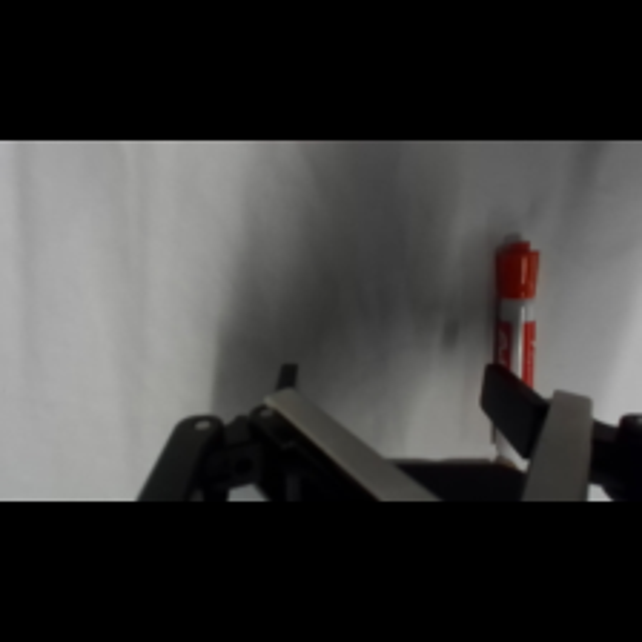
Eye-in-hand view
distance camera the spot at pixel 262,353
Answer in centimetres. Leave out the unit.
19.7
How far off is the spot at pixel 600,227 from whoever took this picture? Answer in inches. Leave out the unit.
7.4
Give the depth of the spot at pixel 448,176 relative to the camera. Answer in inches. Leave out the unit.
7.1
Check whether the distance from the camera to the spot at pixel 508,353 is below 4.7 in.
no
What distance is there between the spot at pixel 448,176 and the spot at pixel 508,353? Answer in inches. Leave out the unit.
4.0
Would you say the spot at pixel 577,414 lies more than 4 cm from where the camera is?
yes
